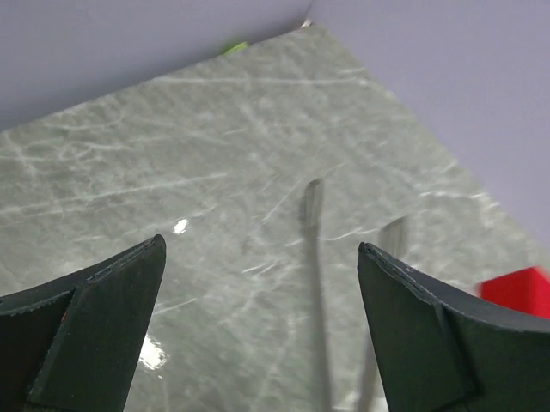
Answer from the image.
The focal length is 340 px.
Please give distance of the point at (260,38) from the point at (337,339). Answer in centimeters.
45 centimeters
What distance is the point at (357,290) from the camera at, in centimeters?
35 centimeters
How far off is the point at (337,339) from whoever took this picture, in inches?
12 inches
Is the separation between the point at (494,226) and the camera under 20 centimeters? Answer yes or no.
no
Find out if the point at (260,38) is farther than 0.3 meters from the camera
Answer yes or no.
yes
